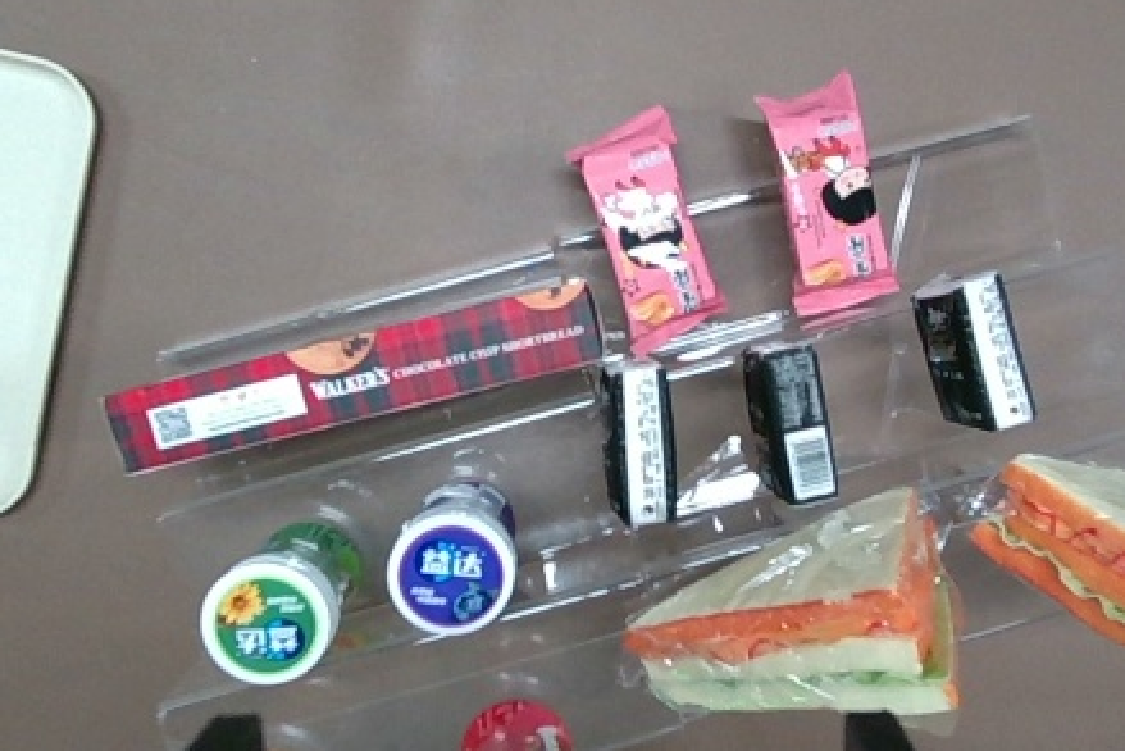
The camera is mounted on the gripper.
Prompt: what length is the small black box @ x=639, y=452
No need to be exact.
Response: 8 cm

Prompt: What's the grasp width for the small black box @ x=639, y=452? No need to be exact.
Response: 3 cm

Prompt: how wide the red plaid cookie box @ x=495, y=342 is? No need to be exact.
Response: 4 cm

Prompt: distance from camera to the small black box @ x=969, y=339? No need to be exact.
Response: 46 cm

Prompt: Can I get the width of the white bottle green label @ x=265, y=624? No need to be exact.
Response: 4 cm

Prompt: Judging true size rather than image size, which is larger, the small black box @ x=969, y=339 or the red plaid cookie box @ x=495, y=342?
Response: the red plaid cookie box

